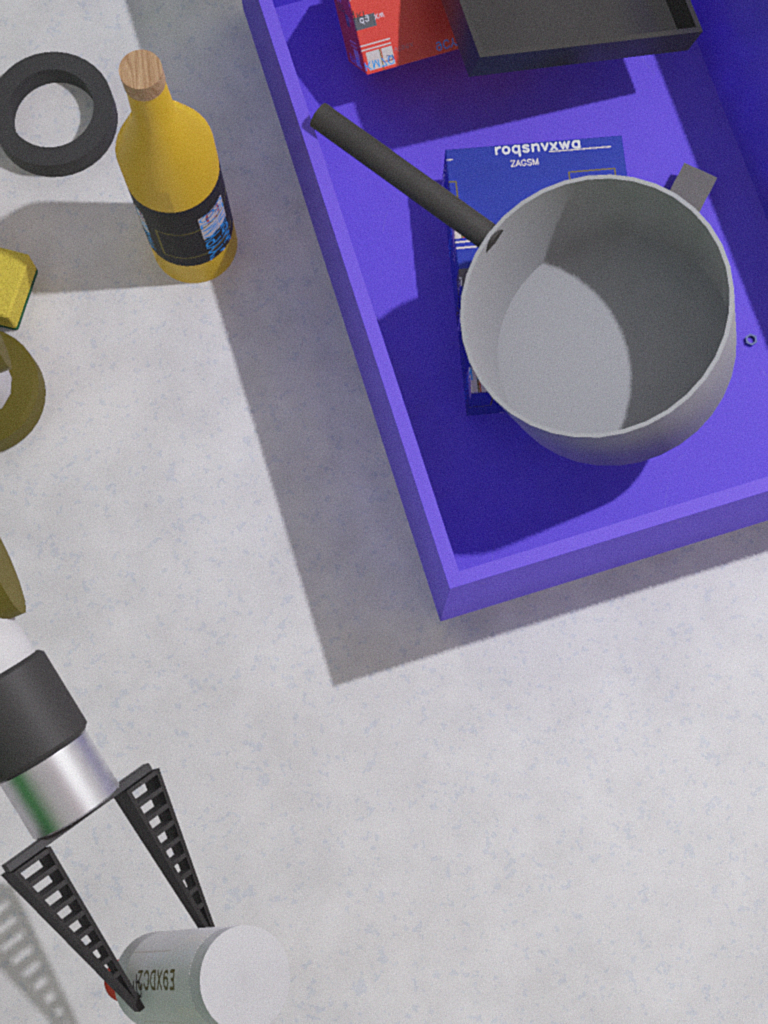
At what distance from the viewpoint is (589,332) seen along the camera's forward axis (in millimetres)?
1163

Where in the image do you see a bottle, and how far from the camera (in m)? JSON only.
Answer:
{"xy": [173, 176], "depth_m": 1.081}

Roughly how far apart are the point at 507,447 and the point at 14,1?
24.46 inches

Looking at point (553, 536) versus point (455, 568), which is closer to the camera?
point (455, 568)

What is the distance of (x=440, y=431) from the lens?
4.076 ft

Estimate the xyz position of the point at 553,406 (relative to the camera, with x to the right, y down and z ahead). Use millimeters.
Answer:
(137, -85, 1160)

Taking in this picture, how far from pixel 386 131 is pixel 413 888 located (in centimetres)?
66.5

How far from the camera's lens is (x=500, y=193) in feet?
3.995

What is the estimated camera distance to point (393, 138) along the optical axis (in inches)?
51.25

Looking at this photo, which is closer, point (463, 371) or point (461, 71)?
point (463, 371)

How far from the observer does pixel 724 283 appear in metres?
1.082

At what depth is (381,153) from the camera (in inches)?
43.21

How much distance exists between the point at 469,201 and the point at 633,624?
0.383 meters

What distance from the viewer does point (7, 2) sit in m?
1.333

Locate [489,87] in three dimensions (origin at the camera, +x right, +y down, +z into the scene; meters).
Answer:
(0.096, -0.388, 1.313)

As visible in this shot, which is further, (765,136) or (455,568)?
(765,136)

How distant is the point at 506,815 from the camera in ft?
3.856

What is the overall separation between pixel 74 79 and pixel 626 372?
572 millimetres
